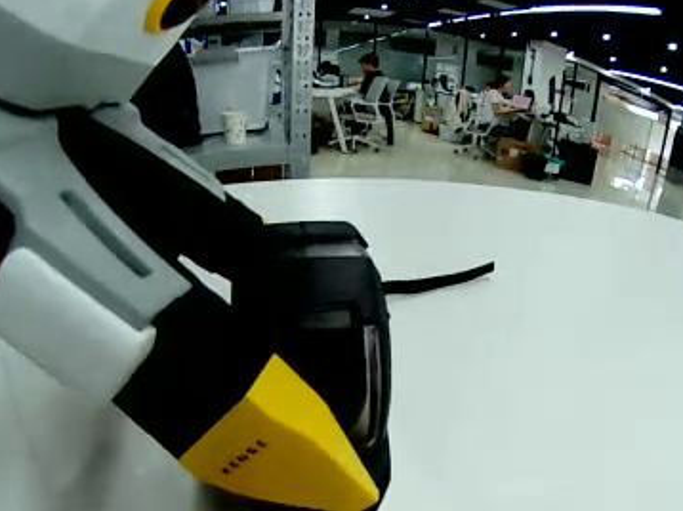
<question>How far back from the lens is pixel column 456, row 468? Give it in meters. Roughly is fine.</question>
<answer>about 0.14 m</answer>
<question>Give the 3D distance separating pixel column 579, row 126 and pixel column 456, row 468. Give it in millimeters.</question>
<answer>about 5323 mm</answer>
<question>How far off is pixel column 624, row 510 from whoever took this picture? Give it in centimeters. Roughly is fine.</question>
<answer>about 11 cm</answer>
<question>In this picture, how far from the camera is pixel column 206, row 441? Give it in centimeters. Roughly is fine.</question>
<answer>about 8 cm</answer>
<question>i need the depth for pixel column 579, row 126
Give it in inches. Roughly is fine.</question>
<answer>about 167 in</answer>
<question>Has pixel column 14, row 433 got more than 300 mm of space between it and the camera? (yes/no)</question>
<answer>no</answer>
